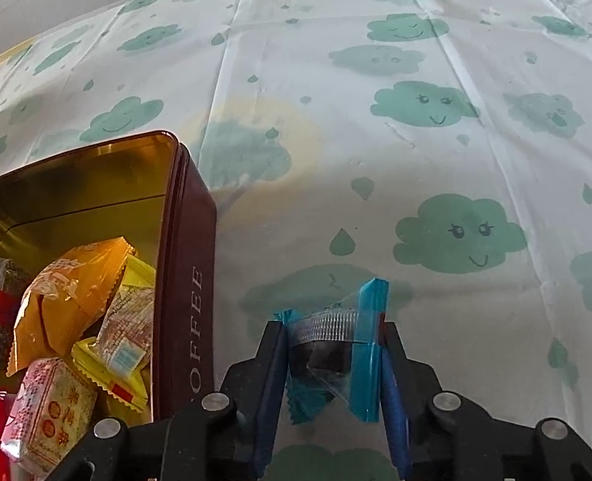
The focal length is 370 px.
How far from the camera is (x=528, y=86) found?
209 millimetres

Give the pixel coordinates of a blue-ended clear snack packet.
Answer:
(334, 353)

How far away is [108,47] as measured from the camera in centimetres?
30.7

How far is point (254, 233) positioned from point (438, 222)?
0.090 metres

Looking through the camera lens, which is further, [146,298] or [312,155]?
[312,155]

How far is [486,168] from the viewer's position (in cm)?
17.9

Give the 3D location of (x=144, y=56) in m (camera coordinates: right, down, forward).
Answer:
(-0.140, -0.164, 0.280)

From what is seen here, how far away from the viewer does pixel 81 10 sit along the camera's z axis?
91.5 cm

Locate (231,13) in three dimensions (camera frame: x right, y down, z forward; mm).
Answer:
(-67, -215, 297)

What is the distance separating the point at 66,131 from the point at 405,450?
0.308 metres

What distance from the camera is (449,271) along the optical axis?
0.510 feet

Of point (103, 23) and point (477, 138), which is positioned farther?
point (103, 23)

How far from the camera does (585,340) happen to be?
128mm

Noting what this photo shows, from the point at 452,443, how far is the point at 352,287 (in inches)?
3.91

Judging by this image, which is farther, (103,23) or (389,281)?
(103,23)

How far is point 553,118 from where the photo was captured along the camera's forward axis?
19.2 centimetres

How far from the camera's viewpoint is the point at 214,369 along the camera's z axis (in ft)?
0.489

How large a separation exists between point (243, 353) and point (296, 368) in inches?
1.69
